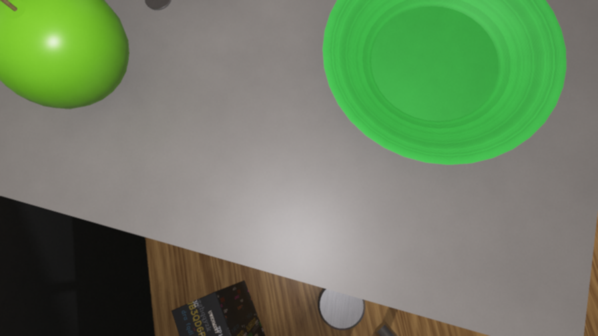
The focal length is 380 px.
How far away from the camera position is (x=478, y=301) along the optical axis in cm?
23.5

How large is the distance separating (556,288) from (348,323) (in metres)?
0.484

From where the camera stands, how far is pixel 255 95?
272mm

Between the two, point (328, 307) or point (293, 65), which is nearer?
point (293, 65)

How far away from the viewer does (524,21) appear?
10.13 inches

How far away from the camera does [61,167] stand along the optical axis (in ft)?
0.878

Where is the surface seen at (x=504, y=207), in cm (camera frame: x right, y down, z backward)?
(13.3, 2.6, -24.6)

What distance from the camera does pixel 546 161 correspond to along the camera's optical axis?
0.251 metres

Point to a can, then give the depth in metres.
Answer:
[340, 309], 0.674 metres

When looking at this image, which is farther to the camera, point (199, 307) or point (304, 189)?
point (199, 307)

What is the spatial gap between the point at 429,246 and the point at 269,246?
102 millimetres

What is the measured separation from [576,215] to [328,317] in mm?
505

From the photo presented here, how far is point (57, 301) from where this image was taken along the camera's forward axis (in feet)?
2.556

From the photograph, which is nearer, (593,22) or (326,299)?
(593,22)

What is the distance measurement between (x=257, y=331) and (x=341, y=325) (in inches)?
5.79

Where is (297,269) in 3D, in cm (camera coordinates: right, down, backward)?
(-0.1, 6.5, -24.4)

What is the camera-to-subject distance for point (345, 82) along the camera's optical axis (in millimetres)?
253

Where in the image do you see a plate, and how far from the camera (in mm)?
[445,73], 263 mm

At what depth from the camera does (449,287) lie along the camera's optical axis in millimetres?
237
